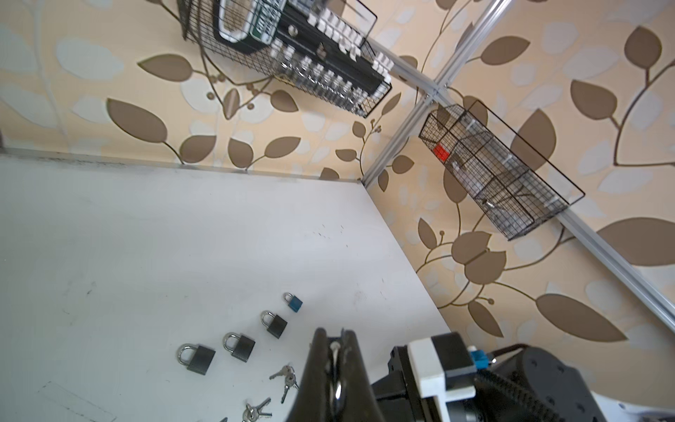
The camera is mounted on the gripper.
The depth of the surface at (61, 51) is 14.9 inches.
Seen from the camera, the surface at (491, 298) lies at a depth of 27.4 inches.
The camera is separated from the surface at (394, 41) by 24.4 inches.
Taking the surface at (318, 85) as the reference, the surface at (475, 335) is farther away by 11.3 inches.
